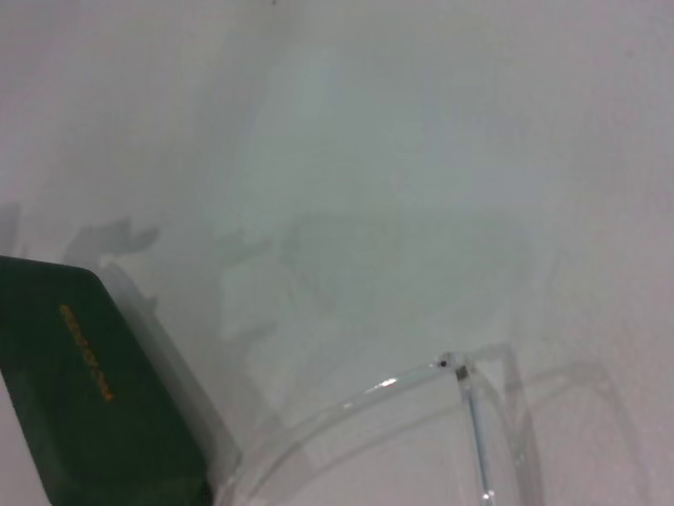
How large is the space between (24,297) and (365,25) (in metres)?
0.236

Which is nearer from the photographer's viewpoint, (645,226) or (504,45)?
(645,226)

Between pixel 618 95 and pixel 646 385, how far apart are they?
0.125 metres

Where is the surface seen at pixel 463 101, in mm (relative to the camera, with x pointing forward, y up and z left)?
(315, 75, -59)

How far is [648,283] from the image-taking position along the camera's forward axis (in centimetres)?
23.6

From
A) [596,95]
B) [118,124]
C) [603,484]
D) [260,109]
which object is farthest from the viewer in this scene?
[118,124]

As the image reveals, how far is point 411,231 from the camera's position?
29.8cm

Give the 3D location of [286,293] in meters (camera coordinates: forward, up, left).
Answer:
(0.320, -0.020, 0.029)

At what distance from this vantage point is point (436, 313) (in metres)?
0.273

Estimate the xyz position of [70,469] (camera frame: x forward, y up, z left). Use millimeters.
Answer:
(239, -80, 102)

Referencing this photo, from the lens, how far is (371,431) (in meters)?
0.265

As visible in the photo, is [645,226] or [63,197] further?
[63,197]

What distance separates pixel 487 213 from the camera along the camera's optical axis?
0.281 m

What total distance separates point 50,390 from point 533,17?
279 millimetres

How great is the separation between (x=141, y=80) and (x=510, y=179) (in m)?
0.311

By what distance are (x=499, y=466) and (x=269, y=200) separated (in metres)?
0.189

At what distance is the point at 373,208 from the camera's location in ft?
1.033

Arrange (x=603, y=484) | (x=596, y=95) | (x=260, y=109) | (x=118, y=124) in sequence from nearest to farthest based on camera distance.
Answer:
1. (x=603, y=484)
2. (x=596, y=95)
3. (x=260, y=109)
4. (x=118, y=124)

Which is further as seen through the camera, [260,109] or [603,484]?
[260,109]

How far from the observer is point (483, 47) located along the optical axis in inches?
12.71

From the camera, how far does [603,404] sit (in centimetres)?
22.6

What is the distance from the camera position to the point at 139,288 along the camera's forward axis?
1.242ft

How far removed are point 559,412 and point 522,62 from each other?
0.166m
